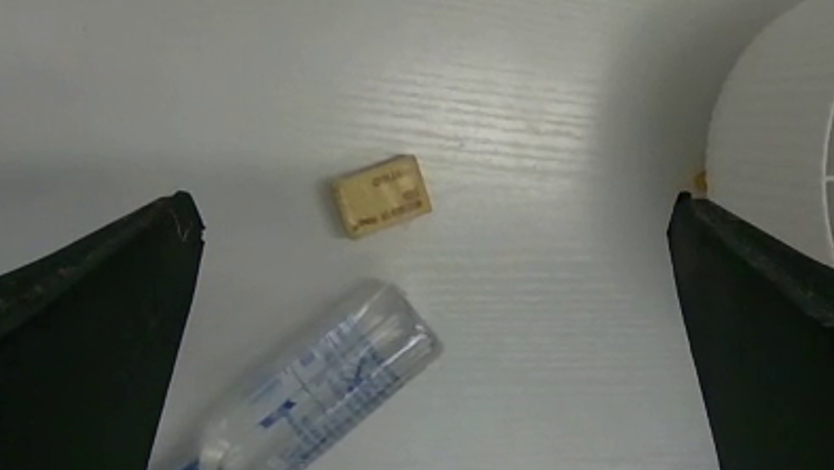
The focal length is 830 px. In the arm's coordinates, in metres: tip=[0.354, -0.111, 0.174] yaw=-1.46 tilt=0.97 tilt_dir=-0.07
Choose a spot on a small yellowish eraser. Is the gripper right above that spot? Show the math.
Small yellowish eraser: at (379, 197)
Where the gripper would land: (338, 198)
Gap right in the picture ≈ 0.015 m
Gap up in the picture ≈ 0.000 m
Picture right, in the arm's axes = (cos(yaw), sin(yaw)) = (cos(-1.46), sin(-1.46)) = (0.111, -0.994)
Picture up, in the arm's axes = (-sin(yaw), cos(yaw)) = (0.994, 0.111)
Move = gap right × picture right + gap up × picture up = 0.015 × (0.111, -0.994) + 0.000 × (0.994, 0.111) = (0.002, -0.015) m
New position = tip + move = (0.354, -0.111) + (0.002, -0.015) = (0.356, -0.126) m
Length of the move = √(0.002² + (-0.015)²) = 0.015 m
Lined up (within 0.02 m)? 0.015 < 0.02, so yes
